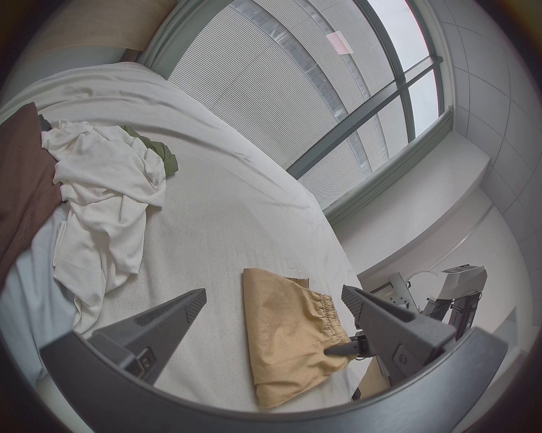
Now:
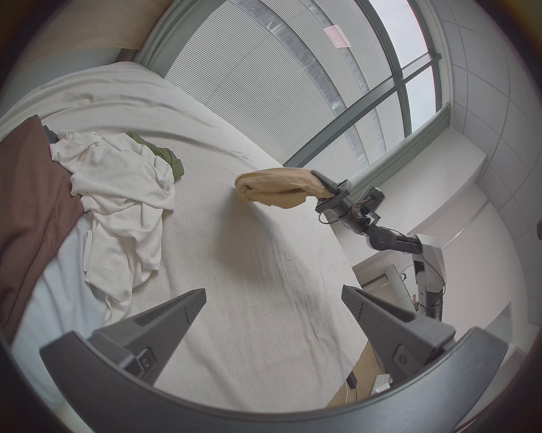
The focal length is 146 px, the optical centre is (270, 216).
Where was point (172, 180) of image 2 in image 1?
[163, 175]
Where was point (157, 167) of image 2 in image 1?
[146, 160]
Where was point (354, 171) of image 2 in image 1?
[356, 179]
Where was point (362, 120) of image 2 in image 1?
[364, 126]
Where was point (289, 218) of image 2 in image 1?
[292, 223]
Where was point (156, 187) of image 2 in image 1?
[143, 179]
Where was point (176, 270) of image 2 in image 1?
[159, 275]
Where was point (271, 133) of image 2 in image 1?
[274, 138]
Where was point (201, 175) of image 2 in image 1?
[198, 173]
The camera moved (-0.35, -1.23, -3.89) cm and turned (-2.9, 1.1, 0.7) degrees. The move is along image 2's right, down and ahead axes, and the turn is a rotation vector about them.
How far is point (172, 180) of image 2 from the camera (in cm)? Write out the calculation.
Match in image 1: (163, 175)
Lens distortion: too large to triangulate
Depth by eye ≈ 25.5 cm
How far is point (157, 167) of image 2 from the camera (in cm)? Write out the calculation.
Match in image 1: (146, 160)
Lens distortion: too large to triangulate
Depth by eye ≈ 22.6 cm
